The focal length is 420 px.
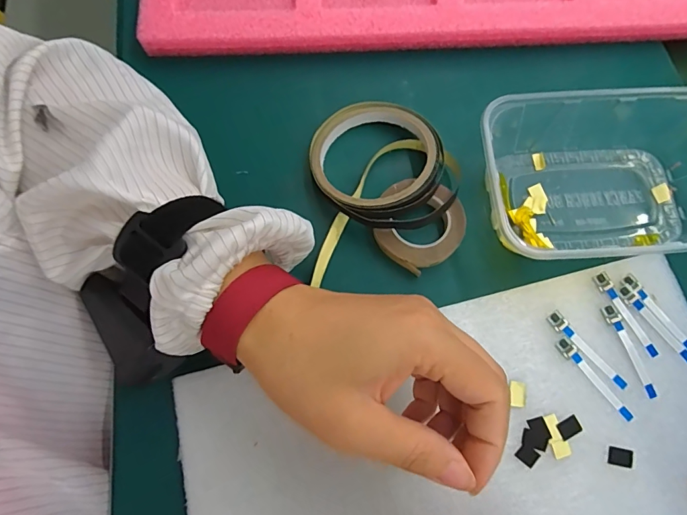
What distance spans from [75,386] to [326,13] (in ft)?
1.050

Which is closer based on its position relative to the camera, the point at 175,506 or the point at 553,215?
the point at 175,506

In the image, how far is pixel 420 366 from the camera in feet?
0.579

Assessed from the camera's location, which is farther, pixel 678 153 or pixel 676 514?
pixel 678 153

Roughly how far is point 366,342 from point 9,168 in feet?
0.700

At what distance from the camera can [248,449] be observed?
0.799ft

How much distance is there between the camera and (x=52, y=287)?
0.248 meters

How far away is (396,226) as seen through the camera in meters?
0.283

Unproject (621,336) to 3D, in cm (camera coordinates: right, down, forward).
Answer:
(17.9, 5.1, 26.4)

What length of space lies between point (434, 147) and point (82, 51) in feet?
0.770

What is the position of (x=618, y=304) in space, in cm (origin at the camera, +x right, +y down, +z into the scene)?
(18.1, 3.1, 27.0)

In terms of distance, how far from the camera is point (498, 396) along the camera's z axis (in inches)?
6.90

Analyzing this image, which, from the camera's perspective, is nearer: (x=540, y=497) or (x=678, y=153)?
(x=540, y=497)

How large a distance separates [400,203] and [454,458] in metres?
0.159

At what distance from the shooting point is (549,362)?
0.853 feet

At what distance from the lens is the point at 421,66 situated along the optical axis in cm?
34.7

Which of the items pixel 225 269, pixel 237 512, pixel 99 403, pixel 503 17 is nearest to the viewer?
pixel 225 269

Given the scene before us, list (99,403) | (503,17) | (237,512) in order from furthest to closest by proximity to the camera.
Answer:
1. (503,17)
2. (99,403)
3. (237,512)

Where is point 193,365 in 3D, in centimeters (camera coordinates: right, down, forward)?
(-9.1, 6.6, 25.8)

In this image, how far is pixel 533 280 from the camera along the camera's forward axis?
0.278 meters

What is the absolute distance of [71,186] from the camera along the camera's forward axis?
20.7 cm

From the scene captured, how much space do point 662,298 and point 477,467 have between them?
7.51 inches

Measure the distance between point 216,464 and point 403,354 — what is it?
14.1 centimetres
